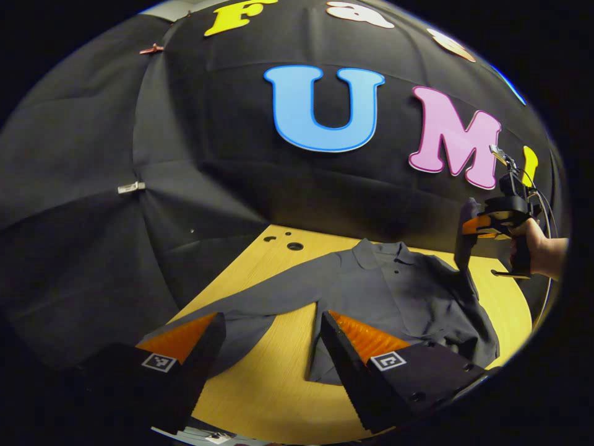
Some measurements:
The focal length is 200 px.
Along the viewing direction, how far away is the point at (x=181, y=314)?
Approximately 31.9 centimetres.
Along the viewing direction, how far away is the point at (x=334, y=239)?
Approximately 72.0 centimetres.
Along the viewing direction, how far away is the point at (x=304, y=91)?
Approximately 44.0 centimetres.
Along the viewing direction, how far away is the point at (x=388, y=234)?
Approximately 66.3 centimetres.
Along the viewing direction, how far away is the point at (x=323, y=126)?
Approximately 48.7 centimetres.
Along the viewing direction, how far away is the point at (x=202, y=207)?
Approximately 67.4 centimetres.
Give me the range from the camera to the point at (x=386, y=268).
Approximately 54.0 centimetres.
